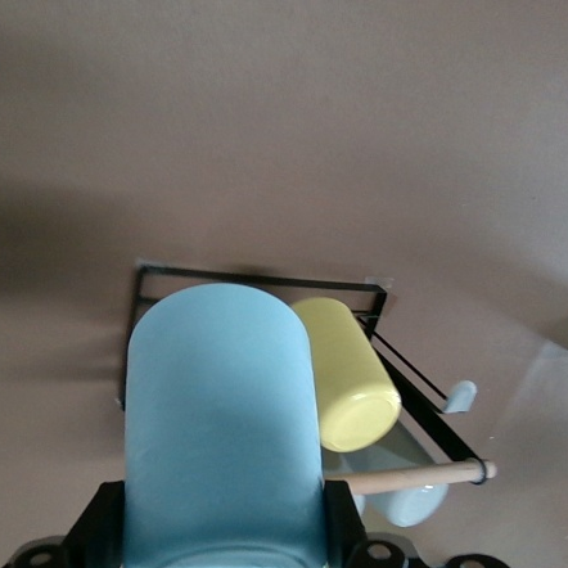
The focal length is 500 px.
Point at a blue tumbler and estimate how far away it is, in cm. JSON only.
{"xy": [225, 513], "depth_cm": 12.1}
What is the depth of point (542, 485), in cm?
83.7
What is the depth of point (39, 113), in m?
0.304
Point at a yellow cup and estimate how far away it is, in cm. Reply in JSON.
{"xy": [357, 397], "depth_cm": 28.3}
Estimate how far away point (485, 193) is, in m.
0.468
